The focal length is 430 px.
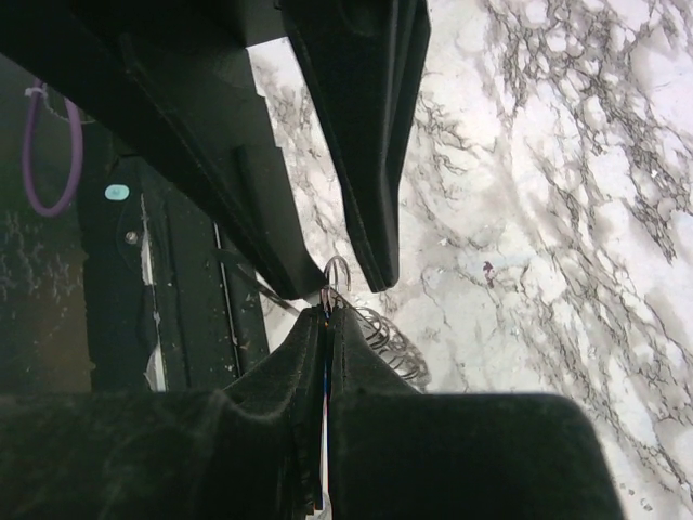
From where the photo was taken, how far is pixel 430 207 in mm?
405

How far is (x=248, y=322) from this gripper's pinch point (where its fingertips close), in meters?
0.25

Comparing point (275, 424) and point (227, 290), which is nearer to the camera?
point (275, 424)

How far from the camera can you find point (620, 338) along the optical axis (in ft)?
1.22

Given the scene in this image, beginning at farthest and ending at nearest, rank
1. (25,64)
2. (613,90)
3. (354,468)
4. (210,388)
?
1. (613,90)
2. (210,388)
3. (25,64)
4. (354,468)

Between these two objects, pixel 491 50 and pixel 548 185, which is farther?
pixel 491 50

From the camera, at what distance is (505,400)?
3.2 centimetres

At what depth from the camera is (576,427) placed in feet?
0.10

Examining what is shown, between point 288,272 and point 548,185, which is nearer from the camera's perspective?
point 288,272

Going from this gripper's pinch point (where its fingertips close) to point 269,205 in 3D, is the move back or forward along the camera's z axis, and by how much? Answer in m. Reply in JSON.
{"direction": "back", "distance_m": 0.034}

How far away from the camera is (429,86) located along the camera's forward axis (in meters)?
0.44

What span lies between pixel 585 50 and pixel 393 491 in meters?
0.55

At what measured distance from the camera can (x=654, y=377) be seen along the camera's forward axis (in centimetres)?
36.3

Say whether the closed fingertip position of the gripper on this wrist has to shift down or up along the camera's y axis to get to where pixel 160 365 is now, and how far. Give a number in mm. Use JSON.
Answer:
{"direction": "down", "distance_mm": 70}

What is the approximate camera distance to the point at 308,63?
0.07 meters

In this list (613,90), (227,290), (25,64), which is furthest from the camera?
(613,90)

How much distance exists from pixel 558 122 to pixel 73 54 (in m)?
0.45

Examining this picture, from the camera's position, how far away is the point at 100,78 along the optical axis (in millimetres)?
76

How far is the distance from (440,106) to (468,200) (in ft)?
0.35

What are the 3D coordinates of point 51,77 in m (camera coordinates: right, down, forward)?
(-0.054, -0.034, 0.076)

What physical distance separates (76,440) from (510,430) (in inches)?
1.25

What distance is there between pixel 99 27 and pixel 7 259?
0.43m

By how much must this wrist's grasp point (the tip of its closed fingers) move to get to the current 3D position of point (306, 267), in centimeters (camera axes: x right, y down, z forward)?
(-0.8, -1.8, -1.4)

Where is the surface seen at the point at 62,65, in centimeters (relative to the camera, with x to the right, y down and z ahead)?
(-5.1, -3.5, 7.4)

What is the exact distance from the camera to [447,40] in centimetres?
45.5

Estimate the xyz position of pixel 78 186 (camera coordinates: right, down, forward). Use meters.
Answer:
(-0.265, -0.074, 0.409)

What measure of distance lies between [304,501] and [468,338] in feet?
1.05
